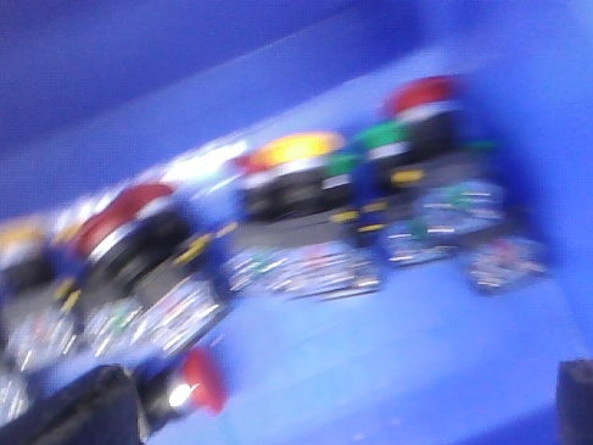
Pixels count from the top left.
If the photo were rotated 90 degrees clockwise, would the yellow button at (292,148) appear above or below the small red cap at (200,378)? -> below
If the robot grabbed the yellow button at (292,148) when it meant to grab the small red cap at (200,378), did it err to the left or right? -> right
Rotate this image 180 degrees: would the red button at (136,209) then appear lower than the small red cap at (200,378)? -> yes
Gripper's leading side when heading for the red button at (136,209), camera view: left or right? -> left
